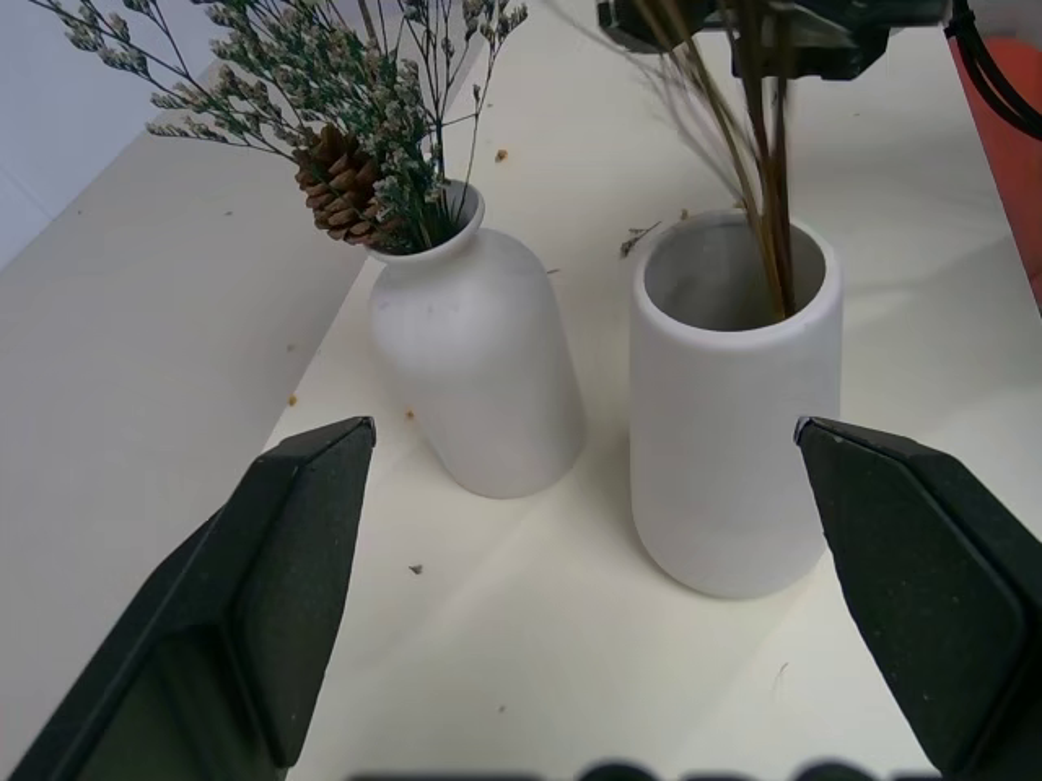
Input: A graduated filter darkens the photo progressively toward its top edge. Which of the grey-green sprigs or the matte cylinder vase at pixel 735,407 gets darkened more?
Output: the grey-green sprigs
Input: Turning the photo upside down by flipping it top to bottom, on which side would the matte cylinder vase at pixel 735,407 appear, right or left?
Output: right
Input: If a robot mixed up left and right and fetched what it thought was the left one of the grey-green sprigs and the matte cylinder vase at pixel 735,407 in this image, which would it bring, the grey-green sprigs or the matte cylinder vase at pixel 735,407?
Output: the matte cylinder vase
Input: If this photo were flipped upside down, would the matte cylinder vase at pixel 735,407 appear below the grey-green sprigs?
Output: no
